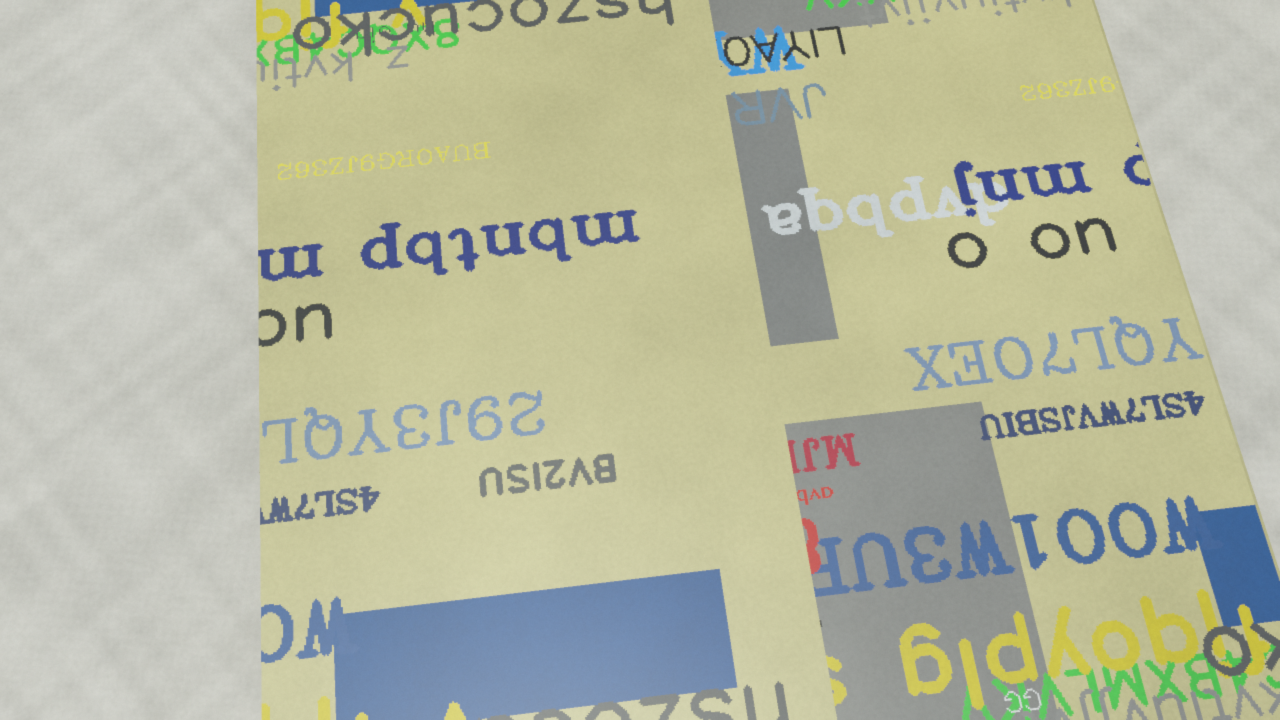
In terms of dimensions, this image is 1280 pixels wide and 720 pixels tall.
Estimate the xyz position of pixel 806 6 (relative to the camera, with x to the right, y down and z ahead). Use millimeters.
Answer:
(34, -72, 299)

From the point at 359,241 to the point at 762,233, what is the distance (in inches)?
2.99

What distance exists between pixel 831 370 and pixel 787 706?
61 millimetres

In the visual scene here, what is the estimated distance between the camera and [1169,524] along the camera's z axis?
250 millimetres

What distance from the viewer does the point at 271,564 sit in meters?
0.25

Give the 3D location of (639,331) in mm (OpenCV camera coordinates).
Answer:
(0, -5, 267)

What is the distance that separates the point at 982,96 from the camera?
0.29 metres

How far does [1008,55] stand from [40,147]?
0.20 meters

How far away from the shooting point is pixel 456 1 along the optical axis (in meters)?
0.30

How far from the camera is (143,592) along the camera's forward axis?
0.27 meters

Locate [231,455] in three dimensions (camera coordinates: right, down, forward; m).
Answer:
(-0.077, 0.018, 0.277)

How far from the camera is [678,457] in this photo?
256mm

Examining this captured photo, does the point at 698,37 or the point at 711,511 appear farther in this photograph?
the point at 698,37

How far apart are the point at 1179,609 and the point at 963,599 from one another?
0.04 meters

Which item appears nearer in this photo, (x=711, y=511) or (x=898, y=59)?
(x=711, y=511)

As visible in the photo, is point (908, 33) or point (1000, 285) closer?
point (1000, 285)

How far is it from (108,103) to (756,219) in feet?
0.47

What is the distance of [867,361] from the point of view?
0.26m

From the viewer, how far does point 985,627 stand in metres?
0.24

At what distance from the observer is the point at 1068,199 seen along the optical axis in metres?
0.28

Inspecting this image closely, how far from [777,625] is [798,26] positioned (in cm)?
12.4
